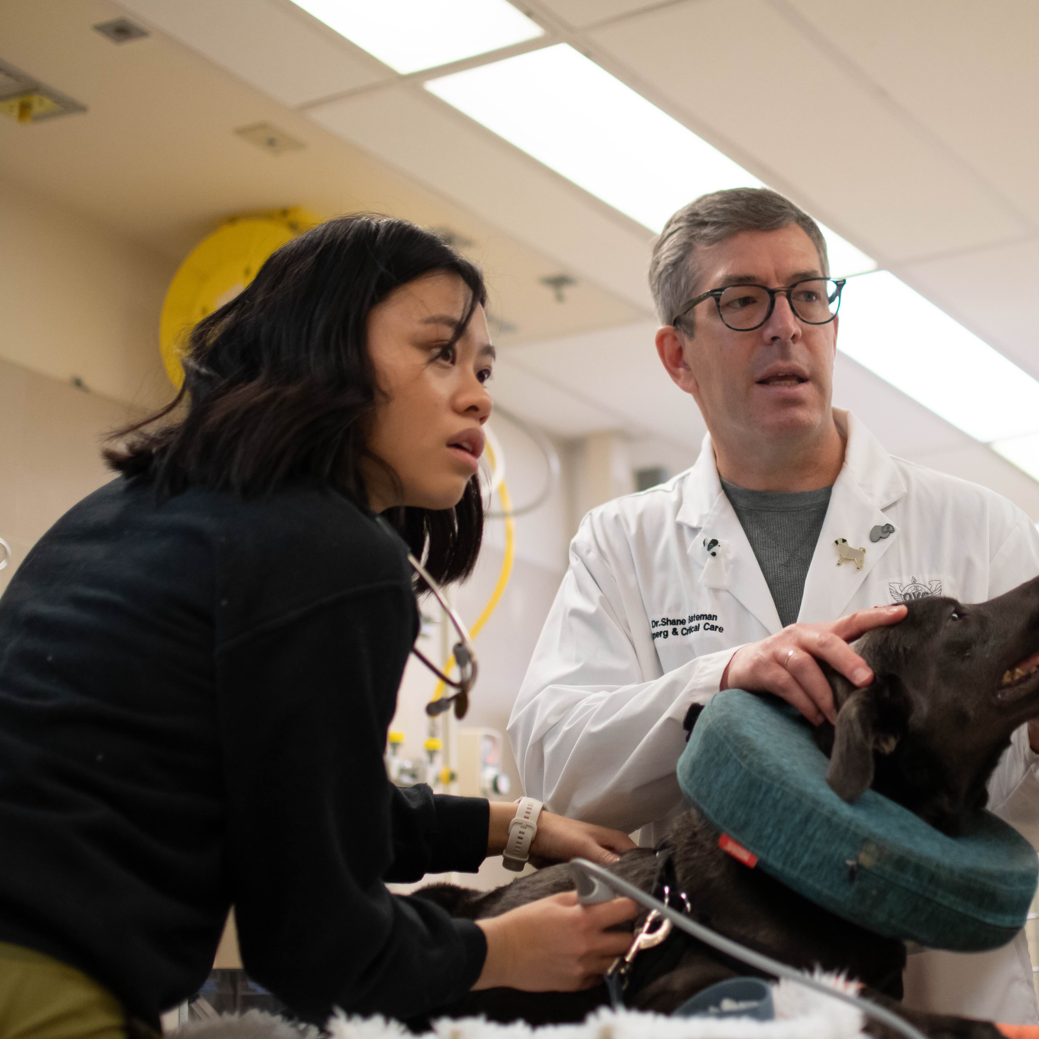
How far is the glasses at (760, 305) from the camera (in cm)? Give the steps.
Edge pixels: (678, 314), (840, 299)
True size ~ 15.6 cm
Size in the image = sqrt((840 - 678)**2 + (314 - 299)**2) = 163 px
Focal length ~ 2250 px
Depth = focal length * true size / size in the image = 2250 * 15.6 / 163 = 215.3 cm
